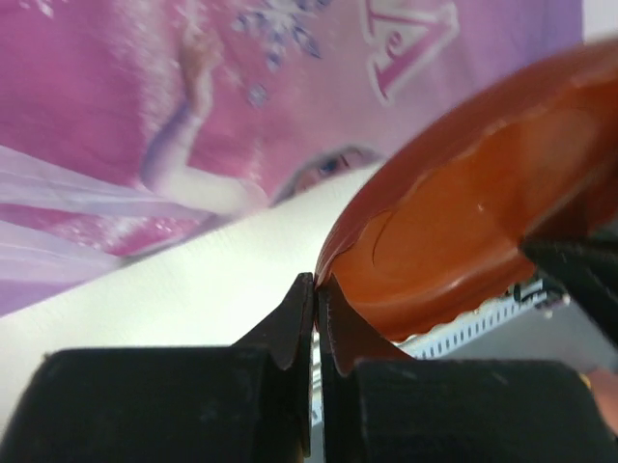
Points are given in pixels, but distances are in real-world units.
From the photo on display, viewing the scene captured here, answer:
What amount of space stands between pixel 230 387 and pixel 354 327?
61 millimetres

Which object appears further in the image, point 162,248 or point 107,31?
point 162,248

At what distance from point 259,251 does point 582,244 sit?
0.214m

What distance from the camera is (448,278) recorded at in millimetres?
214

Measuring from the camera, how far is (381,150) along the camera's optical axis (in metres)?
0.298

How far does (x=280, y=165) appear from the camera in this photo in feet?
0.889

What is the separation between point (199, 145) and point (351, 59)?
120 millimetres

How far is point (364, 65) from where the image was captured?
10.47 inches

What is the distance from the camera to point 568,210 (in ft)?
0.639

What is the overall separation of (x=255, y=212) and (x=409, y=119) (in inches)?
5.57

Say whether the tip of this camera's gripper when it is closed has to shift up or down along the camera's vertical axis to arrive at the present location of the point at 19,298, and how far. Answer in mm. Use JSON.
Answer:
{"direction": "down", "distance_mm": 26}

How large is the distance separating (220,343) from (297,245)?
114mm

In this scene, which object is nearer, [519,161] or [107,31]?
[519,161]

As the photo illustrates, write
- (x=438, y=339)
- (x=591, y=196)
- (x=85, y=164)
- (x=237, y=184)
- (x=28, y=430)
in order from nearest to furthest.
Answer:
(x=28, y=430) < (x=591, y=196) < (x=85, y=164) < (x=237, y=184) < (x=438, y=339)

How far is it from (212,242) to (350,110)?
0.464 ft

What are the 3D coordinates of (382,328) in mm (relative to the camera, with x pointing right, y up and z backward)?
(37, -52, -203)

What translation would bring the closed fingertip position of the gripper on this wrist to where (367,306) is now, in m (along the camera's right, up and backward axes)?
(0.026, -0.019, -0.044)

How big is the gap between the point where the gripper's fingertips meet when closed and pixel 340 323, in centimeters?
5.7

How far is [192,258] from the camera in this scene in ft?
0.936

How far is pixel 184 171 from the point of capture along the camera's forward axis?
0.815 ft

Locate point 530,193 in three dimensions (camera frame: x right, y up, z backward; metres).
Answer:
(0.108, 0.019, -0.186)

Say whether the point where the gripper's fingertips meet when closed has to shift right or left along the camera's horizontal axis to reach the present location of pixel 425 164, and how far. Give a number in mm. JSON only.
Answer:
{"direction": "right", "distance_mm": 31}

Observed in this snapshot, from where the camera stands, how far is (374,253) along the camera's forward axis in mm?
167

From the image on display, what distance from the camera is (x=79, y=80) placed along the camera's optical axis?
0.210 meters

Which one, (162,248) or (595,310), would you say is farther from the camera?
(162,248)

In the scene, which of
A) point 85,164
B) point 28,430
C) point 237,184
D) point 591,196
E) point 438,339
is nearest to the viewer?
point 28,430

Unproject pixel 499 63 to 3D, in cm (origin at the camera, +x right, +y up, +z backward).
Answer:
(15.1, 13.8, -30.3)
